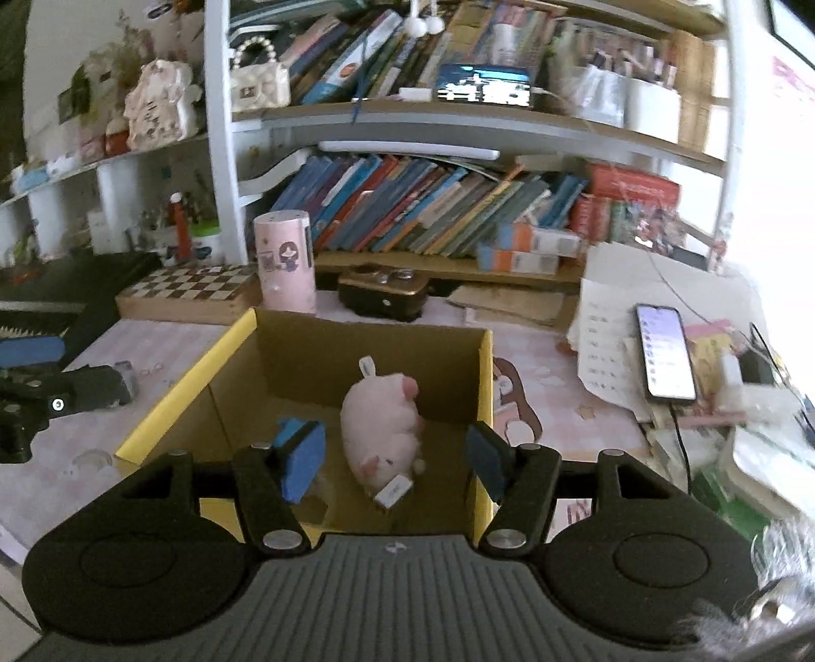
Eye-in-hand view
**Can I get the width of the pink plush pig? (in inches)**
Somewhere near 2.7 in.

**Camera-to-lit phone range? (in inches)**
Roughly 15.6 in from the viewpoint.

**Is the open cardboard box farther from the camera than the pink plush pig, or is it the other way around?**
Looks like the pink plush pig.

